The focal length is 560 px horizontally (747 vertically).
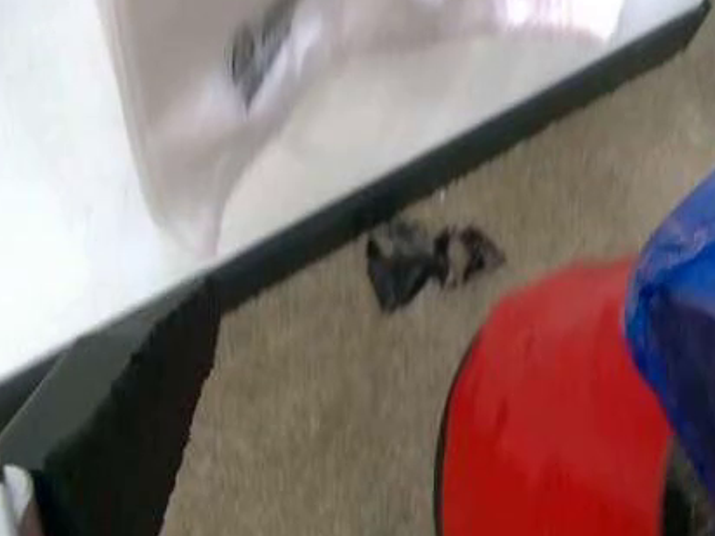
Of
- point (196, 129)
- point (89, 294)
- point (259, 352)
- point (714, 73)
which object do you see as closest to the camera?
point (196, 129)

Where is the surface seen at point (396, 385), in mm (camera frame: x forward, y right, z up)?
(472, 34, -75)

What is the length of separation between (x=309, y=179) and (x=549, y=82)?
268 mm

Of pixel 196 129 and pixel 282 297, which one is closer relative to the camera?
pixel 196 129

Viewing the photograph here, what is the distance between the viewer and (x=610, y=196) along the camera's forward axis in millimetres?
585

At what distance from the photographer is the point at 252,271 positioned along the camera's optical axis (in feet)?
1.477

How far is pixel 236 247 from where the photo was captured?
42.8 centimetres

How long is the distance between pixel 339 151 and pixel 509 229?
8.25 inches

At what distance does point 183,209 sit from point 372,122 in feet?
0.654

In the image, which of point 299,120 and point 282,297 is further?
point 282,297

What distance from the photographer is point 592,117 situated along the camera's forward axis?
2.036 feet

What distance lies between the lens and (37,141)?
26.9 cm

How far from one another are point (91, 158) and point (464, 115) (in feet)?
1.017

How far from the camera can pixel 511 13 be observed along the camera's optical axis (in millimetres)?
346

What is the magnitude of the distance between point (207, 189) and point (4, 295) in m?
0.149

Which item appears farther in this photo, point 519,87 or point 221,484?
point 519,87

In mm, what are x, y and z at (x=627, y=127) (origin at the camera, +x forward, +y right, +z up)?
(626, 305, 119)

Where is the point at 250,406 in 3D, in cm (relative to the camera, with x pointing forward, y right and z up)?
(44.5, -8.3, -8.2)

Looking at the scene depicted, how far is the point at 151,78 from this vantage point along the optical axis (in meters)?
0.198

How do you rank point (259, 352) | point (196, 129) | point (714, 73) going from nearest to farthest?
1. point (196, 129)
2. point (259, 352)
3. point (714, 73)

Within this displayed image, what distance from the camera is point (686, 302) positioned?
0.382 ft

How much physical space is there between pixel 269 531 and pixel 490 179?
1.072ft

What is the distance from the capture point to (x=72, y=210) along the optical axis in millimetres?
309
